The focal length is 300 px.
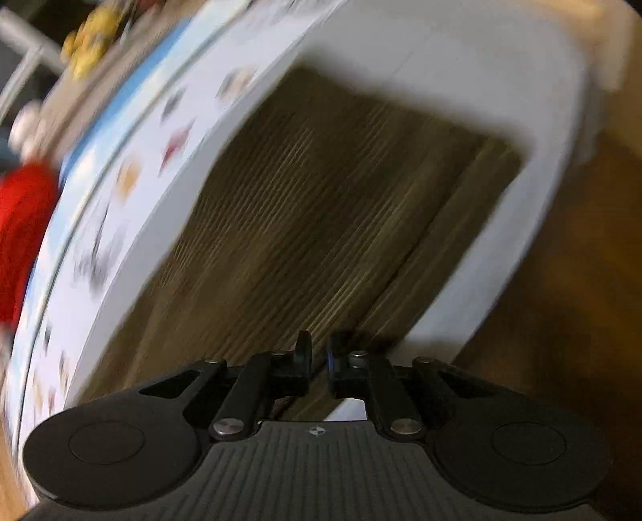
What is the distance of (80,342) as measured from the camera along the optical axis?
373 millimetres

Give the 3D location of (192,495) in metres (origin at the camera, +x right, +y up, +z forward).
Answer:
(-0.021, -0.038, 0.035)

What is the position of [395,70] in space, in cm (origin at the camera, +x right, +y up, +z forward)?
(7.7, 20.0, 24.7)

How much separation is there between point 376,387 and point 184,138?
1.438ft

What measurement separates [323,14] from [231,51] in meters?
0.19

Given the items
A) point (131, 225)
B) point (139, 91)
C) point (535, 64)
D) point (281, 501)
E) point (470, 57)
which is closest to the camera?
point (281, 501)

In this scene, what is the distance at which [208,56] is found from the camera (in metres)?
0.48

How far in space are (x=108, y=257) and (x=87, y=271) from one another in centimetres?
9.5

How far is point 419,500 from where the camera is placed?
36 millimetres

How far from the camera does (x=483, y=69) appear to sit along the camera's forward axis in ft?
0.66

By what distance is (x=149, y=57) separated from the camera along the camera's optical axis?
30.12 inches

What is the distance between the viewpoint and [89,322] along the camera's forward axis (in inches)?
14.62

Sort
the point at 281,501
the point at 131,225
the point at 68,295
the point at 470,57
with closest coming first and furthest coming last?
the point at 281,501, the point at 470,57, the point at 131,225, the point at 68,295

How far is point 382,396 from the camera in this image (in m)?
0.07

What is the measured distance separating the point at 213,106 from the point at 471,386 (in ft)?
1.51

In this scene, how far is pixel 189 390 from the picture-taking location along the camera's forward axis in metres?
0.07

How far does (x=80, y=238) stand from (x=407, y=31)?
0.69m

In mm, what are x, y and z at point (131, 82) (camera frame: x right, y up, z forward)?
(-642, 637, 726)

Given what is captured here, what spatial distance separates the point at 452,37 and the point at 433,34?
0.076 ft

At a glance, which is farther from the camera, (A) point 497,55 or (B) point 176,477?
(A) point 497,55

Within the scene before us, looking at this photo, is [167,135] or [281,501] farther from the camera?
[167,135]

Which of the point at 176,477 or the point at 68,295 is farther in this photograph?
the point at 68,295

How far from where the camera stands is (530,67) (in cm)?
17.6
